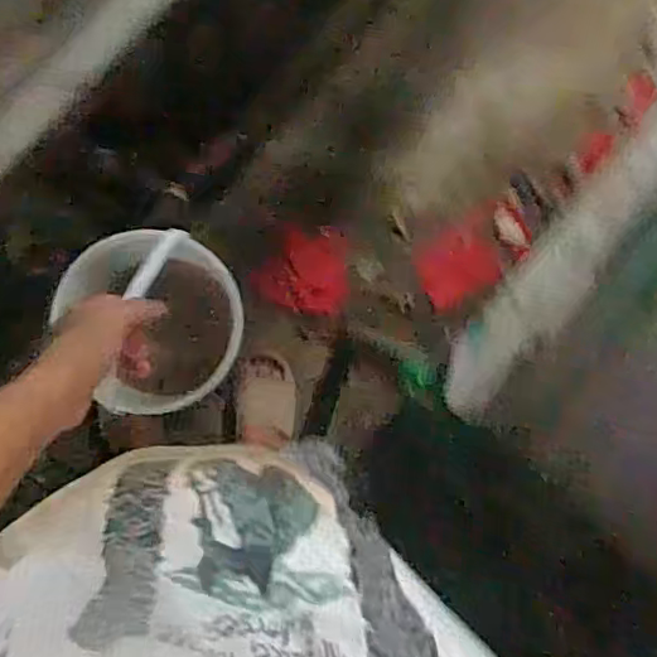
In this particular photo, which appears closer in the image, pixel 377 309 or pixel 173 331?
pixel 173 331

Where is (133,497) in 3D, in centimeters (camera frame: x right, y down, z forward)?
(-12.2, 10.5, 45.0)

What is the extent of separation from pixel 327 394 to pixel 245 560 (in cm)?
123.8

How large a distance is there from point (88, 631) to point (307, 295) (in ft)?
4.428

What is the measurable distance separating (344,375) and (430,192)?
53.6 centimetres

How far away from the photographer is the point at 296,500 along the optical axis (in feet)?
1.504

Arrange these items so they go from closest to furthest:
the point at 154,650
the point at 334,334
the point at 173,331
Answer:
1. the point at 154,650
2. the point at 173,331
3. the point at 334,334

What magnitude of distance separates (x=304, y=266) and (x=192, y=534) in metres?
1.274

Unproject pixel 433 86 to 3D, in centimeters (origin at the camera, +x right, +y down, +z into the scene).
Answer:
(26.0, -60.2, 173.2)

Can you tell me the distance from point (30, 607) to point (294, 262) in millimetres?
1357

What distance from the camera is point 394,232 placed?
165.5cm

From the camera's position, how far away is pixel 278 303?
1.639m

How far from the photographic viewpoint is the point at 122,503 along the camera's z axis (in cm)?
44.0

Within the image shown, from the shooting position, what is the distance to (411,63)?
66.45 inches

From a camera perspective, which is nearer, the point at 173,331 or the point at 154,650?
the point at 154,650

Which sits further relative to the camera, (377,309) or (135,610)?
(377,309)

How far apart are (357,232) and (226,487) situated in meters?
1.255

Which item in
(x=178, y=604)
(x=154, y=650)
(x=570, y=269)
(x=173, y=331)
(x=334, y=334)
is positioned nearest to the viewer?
(x=154, y=650)

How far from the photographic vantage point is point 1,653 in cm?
29.0

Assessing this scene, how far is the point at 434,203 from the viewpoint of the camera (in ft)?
5.982

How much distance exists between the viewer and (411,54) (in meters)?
1.683

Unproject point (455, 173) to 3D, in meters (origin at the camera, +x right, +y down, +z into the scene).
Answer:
(0.329, -0.403, 1.824)

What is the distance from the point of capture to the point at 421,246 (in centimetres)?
183.3
